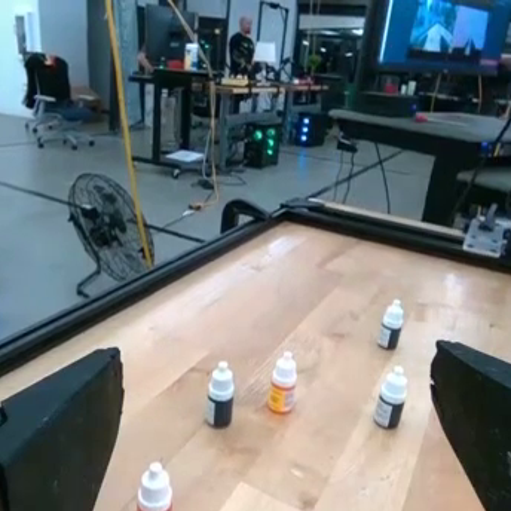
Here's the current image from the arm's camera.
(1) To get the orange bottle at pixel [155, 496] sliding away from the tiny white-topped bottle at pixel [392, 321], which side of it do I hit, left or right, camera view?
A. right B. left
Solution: A
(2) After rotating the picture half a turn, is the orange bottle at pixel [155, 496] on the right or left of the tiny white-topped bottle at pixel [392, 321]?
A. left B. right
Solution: B
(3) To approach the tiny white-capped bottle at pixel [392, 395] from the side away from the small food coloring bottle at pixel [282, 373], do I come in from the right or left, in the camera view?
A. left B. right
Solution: B
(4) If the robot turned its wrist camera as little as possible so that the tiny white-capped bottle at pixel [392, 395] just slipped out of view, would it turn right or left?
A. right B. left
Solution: B
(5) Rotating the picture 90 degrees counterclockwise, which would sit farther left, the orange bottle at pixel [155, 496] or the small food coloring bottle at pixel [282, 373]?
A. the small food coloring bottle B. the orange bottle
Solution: A
